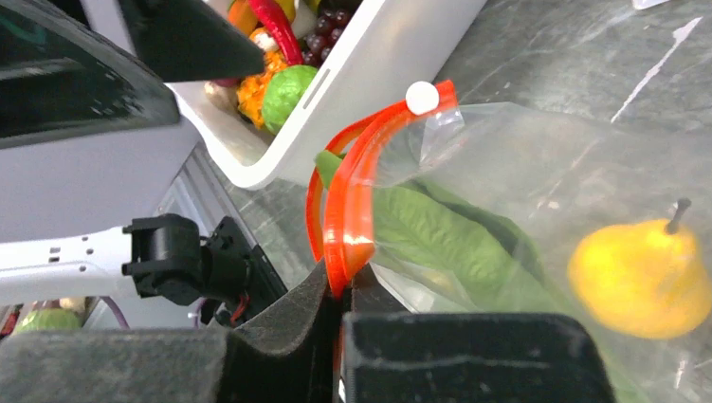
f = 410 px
What depth would a depth sensor at the camera report for the zipper? Round it. Tell me briefly.

Depth: 4 inches.

In terms of depth, which comes first from the camera: the spot at (x=317, y=63) or the spot at (x=149, y=158)? Tell me briefly.

The spot at (x=317, y=63), I think.

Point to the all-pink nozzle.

I can't see the all-pink nozzle here.

